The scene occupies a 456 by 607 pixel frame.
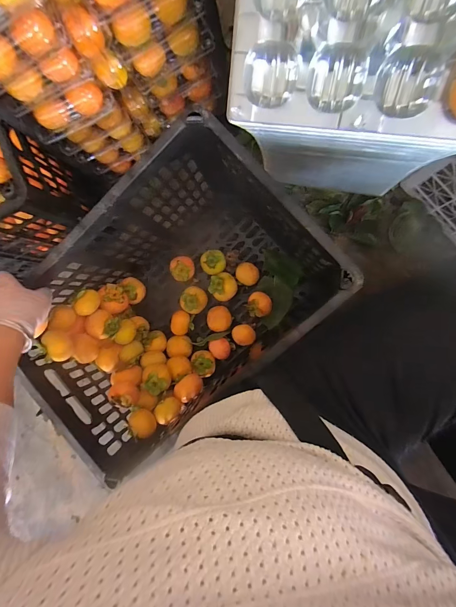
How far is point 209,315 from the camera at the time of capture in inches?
26.74

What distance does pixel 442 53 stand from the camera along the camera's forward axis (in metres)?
0.24

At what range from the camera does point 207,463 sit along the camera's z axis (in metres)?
0.21

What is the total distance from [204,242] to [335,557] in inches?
24.45

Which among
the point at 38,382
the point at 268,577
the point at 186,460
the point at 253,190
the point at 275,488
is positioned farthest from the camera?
the point at 253,190

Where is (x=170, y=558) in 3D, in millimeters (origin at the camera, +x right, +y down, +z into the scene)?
(-29, 129, 149)

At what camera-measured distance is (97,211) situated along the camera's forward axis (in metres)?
0.44

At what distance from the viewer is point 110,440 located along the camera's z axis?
508 mm

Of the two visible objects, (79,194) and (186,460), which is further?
(79,194)

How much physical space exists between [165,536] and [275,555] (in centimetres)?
5.9

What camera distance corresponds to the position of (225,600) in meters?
0.14

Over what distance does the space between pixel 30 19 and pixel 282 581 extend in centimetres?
60.8

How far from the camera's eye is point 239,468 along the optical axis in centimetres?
20.1

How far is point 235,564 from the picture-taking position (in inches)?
6.00

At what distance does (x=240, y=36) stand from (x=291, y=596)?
41.0cm

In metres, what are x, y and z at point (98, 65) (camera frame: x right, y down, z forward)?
(-0.194, -0.357, 0.443)

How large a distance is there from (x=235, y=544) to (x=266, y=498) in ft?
0.10

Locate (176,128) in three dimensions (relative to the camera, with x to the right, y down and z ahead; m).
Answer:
(-0.073, -0.248, 0.419)

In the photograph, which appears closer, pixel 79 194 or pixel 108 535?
pixel 108 535

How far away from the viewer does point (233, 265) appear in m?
0.69

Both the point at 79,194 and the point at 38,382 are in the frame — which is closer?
the point at 38,382

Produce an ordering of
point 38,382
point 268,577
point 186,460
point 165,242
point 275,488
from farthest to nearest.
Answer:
point 165,242 > point 38,382 > point 186,460 > point 275,488 > point 268,577

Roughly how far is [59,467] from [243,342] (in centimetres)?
61.5
